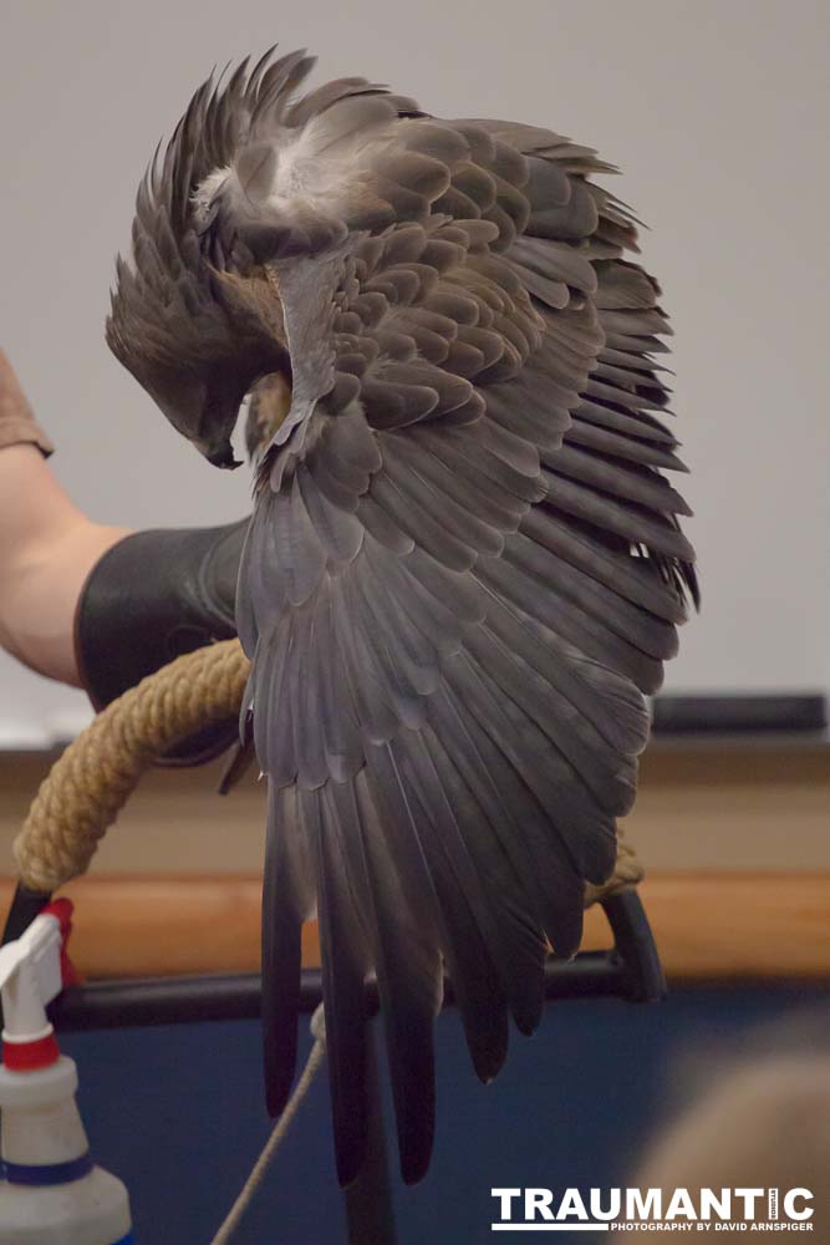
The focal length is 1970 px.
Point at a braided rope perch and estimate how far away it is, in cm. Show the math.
Pixel: (133, 750)
Opposite edges: (44, 779), (621, 839)
Apparent span = sqrt((621 - 44)^2 + (839 - 779)^2) = 580 px
Real span: about 27.5 cm
Depth = focal length * real span / apparent span = 1970 * 27.5 / 580 = 93.4 cm
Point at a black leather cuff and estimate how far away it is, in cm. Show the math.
Pixel: (159, 616)
Opposite edges: (164, 758), (179, 529)
Apparent span = sqrt((179 - 164)^2 + (758 - 529)^2) = 229 px
Real span: about 12.1 cm
Depth = focal length * real span / apparent span = 1970 * 12.1 / 229 = 104.1 cm
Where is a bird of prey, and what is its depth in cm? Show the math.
Pixel: (421, 538)
Opposite edges: (368, 85), (421, 1174)
Apparent span = sqrt((421 - 368)^2 + (1174 - 85)^2) = 1090 px
Real span: about 43.5 cm
Depth = focal length * real span / apparent span = 1970 * 43.5 / 1090 = 78.6 cm
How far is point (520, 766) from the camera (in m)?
0.752
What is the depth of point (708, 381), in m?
1.198
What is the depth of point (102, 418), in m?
1.190
